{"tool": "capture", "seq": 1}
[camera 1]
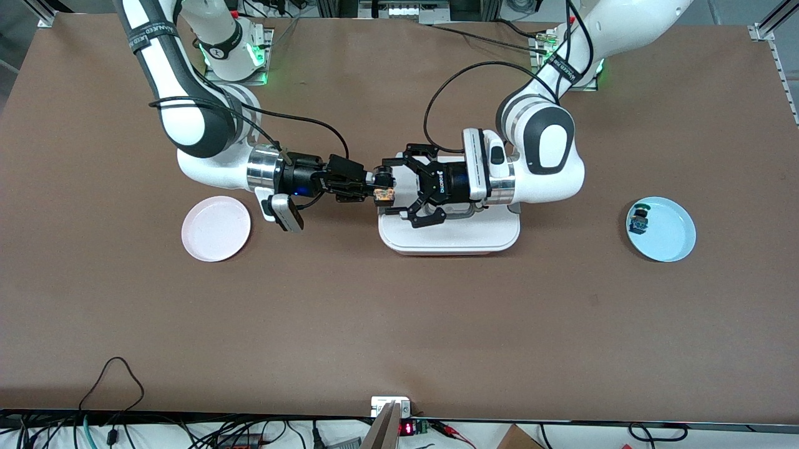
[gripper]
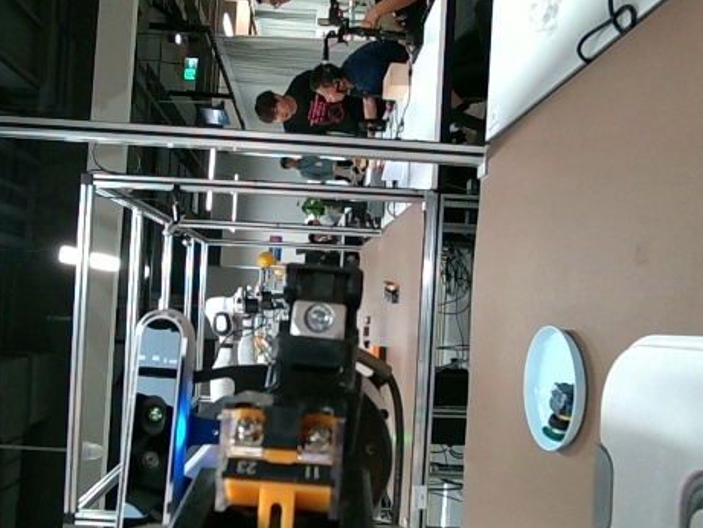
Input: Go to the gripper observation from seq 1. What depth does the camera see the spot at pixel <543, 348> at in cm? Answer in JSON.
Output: {"value_cm": 92.7}
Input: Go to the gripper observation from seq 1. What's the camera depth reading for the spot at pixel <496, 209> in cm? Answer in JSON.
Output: {"value_cm": 127.9}
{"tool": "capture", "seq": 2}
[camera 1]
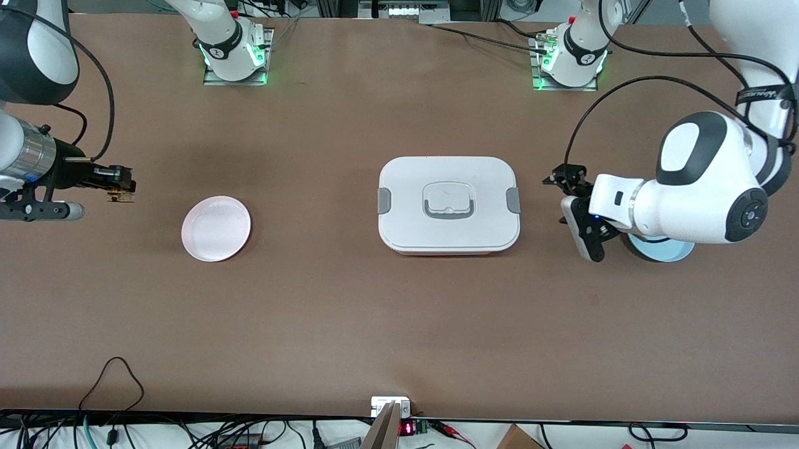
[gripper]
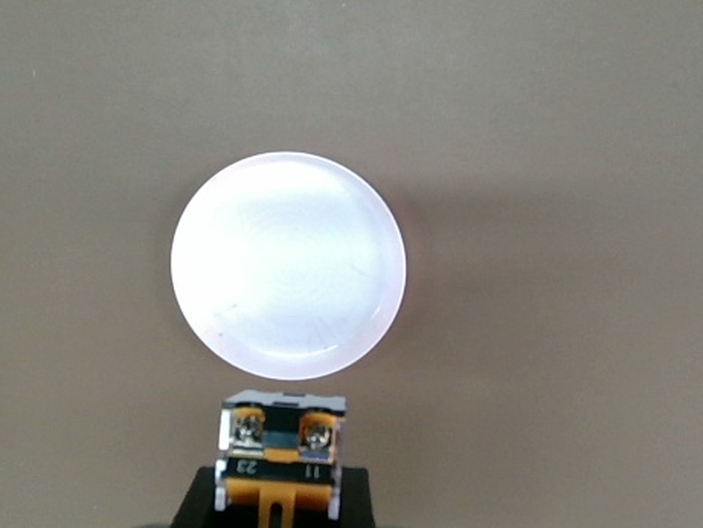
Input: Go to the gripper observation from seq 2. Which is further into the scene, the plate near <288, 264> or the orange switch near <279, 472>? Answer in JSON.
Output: {"value": "plate"}
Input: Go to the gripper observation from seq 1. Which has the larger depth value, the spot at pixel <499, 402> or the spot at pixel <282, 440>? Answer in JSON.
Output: {"value": "spot at pixel <499, 402>"}
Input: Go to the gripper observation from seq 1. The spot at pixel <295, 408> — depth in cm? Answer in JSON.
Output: {"value_cm": 13.8}
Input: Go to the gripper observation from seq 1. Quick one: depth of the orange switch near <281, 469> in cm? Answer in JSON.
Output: {"value_cm": 12.8}
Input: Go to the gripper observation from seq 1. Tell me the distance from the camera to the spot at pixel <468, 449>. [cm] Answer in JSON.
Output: {"value_cm": 135.1}
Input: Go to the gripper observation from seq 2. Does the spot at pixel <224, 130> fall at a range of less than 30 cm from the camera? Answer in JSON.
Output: {"value": false}
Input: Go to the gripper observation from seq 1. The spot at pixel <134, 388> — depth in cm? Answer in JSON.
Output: {"value_cm": 23.6}
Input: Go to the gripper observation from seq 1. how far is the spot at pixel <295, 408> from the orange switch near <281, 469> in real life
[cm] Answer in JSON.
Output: {"value_cm": 1.5}
